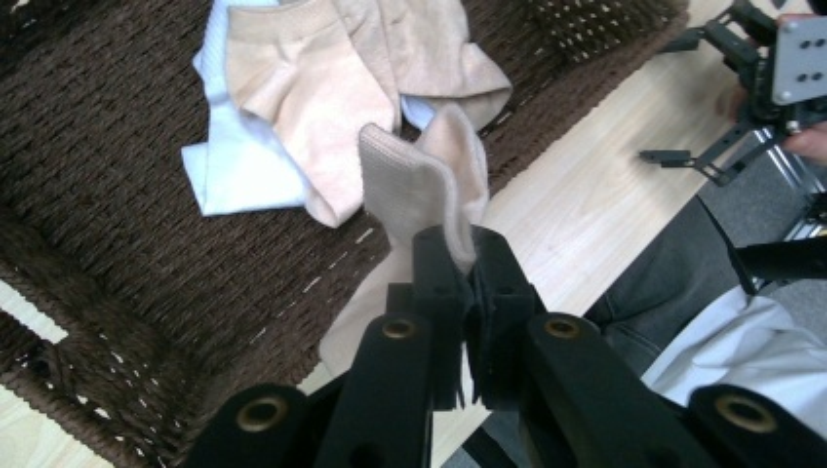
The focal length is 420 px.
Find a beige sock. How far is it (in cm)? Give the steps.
Position in the image: (299, 78)
Edges: (272, 124), (366, 68)
Size in pixels = sqrt((366 - 272)^2 + (124 - 68)^2) = 109 px
Physical size: about 7.4 cm
Depth = focal length * physical size / size in pixels = 420 * 7.4 / 109 = 28.5 cm
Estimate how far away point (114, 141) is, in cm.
27.9
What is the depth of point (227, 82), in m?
0.275
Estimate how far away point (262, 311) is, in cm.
30.8
